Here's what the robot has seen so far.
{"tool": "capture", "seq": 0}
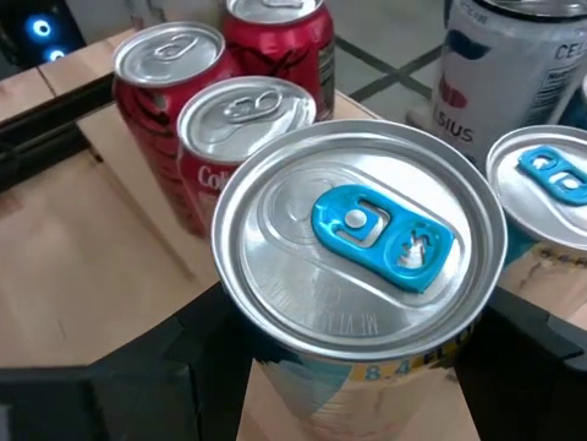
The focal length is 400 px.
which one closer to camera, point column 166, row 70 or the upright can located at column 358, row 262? For point column 166, row 70 versus the upright can located at column 358, row 262, closer to the camera is the upright can located at column 358, row 262.
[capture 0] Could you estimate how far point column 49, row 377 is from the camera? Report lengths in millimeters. Point column 49, row 377 has a depth from the camera of 36 mm.
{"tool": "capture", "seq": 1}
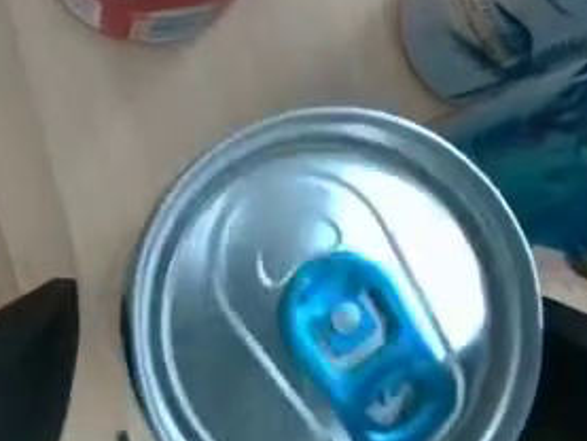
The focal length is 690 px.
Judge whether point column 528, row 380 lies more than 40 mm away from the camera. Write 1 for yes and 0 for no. 1
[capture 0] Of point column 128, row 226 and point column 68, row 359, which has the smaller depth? Between point column 128, row 226 and point column 68, row 359, the one closer to the camera is point column 68, row 359.
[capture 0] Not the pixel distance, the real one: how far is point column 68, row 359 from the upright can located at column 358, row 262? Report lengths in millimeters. Between point column 68, row 359 and the upright can located at column 358, row 262, the distance is 289 mm.
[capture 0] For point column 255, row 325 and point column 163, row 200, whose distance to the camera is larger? Of point column 255, row 325 and point column 163, row 200, the more distant from the viewpoint is point column 163, row 200.
